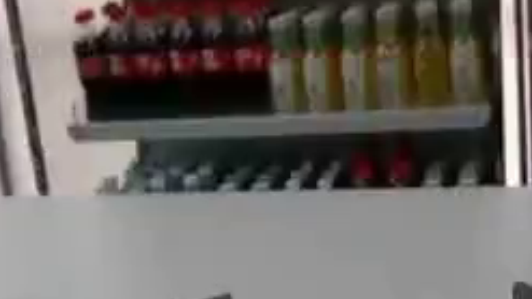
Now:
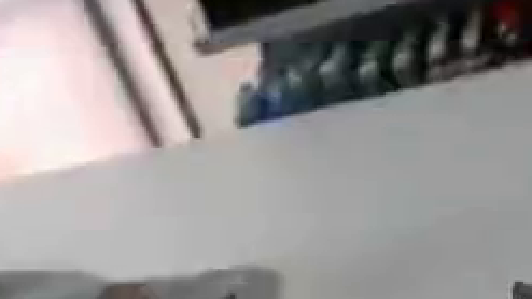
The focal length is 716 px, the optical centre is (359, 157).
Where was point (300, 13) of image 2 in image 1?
[177, 124]
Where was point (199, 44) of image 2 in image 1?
[75, 129]
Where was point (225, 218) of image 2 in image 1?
[6, 261]
